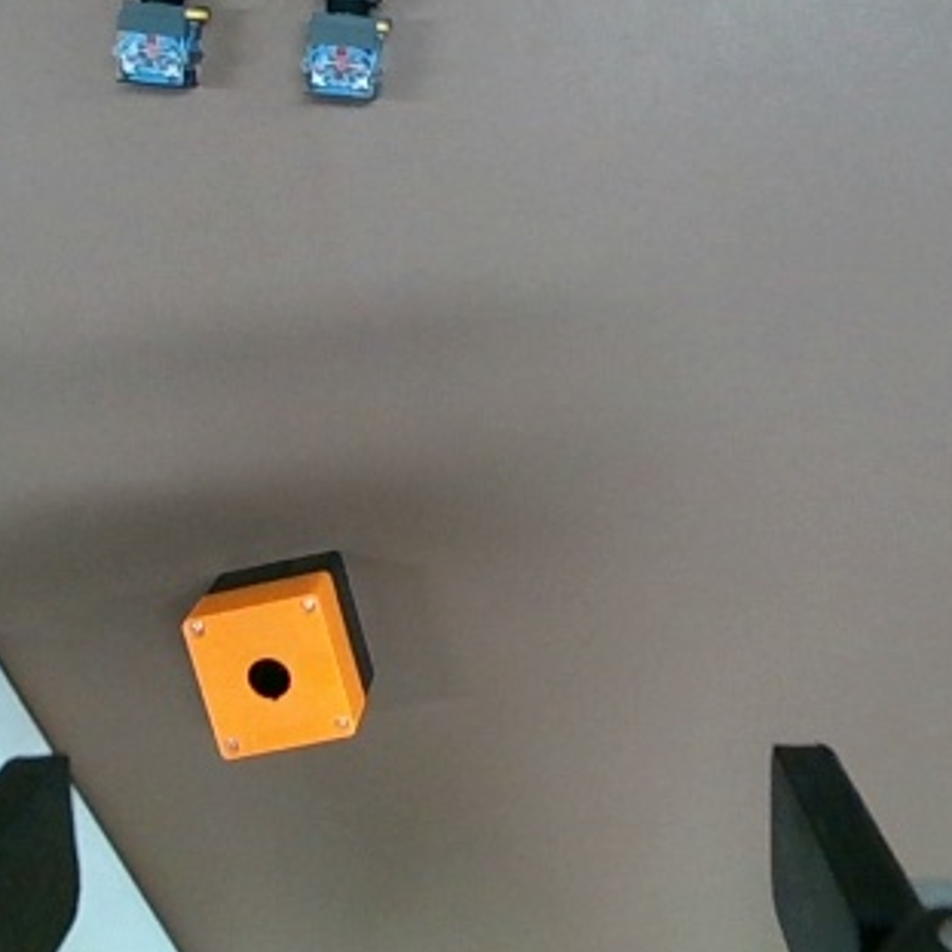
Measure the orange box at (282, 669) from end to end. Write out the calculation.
Real size ~ 9.5 cm
Edges: (254, 569), (304, 745)
Apparent size = sqrt((304 - 254)**2 + (745 - 569)**2) = 183 px
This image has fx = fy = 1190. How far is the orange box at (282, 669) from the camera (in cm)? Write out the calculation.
Depth = focal length * real size / apparent size = 1190 * 9.5 / 183 = 61.8 cm
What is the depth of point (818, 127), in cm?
59.3
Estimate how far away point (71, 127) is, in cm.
61.1
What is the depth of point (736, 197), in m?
0.601
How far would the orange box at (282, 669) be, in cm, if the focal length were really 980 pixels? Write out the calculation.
Depth = focal length * real size / apparent size = 980 * 9.5 / 183 = 50.9 cm
